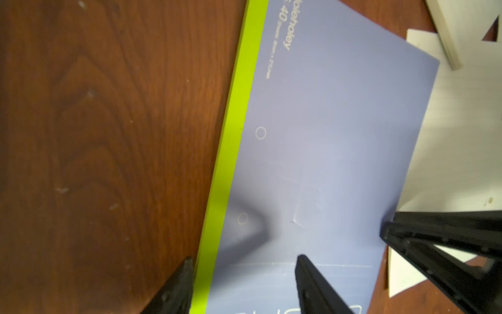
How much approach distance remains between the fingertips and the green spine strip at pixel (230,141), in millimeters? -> about 29 mm
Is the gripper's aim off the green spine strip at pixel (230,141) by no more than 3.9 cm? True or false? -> false
